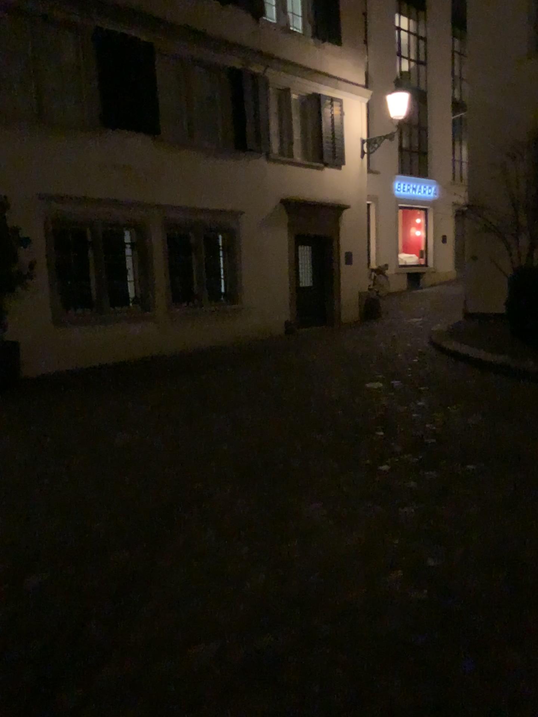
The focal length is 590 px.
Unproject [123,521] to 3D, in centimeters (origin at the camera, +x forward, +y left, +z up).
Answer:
(324, 80, -94)

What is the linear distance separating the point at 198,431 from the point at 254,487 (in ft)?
4.62

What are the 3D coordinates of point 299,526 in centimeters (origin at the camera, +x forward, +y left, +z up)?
(303, -16, -91)

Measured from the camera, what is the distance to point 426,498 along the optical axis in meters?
3.27

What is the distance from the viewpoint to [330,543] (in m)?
2.83

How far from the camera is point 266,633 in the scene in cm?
218

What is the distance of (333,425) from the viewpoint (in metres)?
4.79

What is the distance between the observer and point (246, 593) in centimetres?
245

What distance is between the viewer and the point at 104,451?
4.53 m

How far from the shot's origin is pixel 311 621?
223cm

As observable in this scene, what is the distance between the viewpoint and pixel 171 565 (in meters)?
2.73

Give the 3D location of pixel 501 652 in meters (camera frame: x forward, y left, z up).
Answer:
(1.99, -0.79, -1.02)

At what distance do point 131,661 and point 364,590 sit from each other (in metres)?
0.94

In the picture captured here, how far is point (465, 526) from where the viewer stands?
2.91m
